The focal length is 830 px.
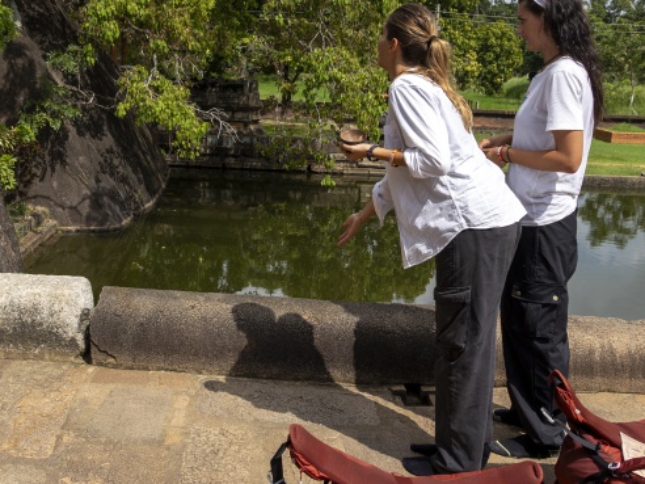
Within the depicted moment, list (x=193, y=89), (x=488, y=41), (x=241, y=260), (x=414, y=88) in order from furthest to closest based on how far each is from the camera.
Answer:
(x=488, y=41) > (x=193, y=89) > (x=241, y=260) > (x=414, y=88)

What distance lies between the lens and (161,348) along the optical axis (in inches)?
155

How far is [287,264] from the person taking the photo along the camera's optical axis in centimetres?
1185

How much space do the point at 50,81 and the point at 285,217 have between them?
4748mm

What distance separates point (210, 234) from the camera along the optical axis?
13.2 m

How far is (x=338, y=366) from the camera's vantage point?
403 cm

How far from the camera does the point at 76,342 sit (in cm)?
393

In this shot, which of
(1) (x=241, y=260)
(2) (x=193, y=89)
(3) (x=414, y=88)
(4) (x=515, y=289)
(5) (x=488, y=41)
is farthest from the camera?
(5) (x=488, y=41)

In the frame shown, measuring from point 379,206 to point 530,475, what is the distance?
1.12 meters

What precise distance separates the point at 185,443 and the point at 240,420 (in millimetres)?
322

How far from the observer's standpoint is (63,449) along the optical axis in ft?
10.2

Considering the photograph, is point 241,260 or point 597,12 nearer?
point 241,260

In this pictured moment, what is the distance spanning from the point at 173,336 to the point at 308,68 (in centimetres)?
908

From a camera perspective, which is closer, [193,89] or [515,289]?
[515,289]

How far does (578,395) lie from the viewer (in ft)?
13.6

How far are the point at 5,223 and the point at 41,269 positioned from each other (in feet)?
8.07

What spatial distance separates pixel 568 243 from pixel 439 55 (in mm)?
918

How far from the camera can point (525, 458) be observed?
344 centimetres

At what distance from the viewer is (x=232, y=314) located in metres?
3.97

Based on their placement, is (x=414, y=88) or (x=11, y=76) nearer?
(x=414, y=88)

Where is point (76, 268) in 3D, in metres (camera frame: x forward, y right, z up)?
(10.86, -3.27, -0.35)

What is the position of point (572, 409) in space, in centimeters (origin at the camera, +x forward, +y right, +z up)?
(308, 88, -59)

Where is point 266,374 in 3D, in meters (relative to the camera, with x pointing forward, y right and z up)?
(3.99, -0.27, -0.63)
